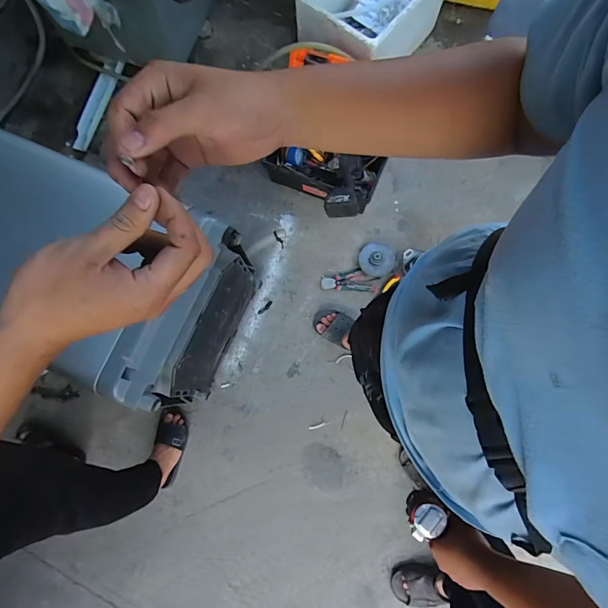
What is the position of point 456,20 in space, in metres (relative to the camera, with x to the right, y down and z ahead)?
(0.668, -1.244, 1.709)

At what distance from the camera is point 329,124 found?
1.099 feet

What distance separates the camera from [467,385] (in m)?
0.331

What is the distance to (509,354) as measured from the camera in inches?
9.99

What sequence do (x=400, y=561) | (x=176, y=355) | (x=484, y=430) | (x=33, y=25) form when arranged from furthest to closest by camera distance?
(x=33, y=25)
(x=400, y=561)
(x=176, y=355)
(x=484, y=430)

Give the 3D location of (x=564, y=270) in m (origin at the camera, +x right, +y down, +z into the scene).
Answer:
(0.135, -0.017, 0.203)

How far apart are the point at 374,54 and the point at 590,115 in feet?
5.052

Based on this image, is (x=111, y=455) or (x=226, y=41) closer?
(x=111, y=455)

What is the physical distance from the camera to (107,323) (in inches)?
10.45

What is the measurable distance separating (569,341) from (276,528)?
4.685 feet

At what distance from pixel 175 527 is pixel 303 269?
3.422 ft

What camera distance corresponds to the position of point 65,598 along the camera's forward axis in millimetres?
1341

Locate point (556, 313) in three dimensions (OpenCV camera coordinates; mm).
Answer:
(135, 5, 209)

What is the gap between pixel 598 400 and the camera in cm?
19.3

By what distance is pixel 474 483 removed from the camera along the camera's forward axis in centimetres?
34.1

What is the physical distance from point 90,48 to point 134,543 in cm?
201.7

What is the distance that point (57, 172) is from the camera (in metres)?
1.114

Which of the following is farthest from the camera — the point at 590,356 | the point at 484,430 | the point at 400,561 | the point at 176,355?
the point at 400,561

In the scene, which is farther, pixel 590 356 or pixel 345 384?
pixel 345 384

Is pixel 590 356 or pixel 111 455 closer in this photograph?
pixel 590 356

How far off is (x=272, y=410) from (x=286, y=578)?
55.8cm

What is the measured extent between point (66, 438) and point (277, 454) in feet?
2.486

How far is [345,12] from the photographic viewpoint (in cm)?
154.4
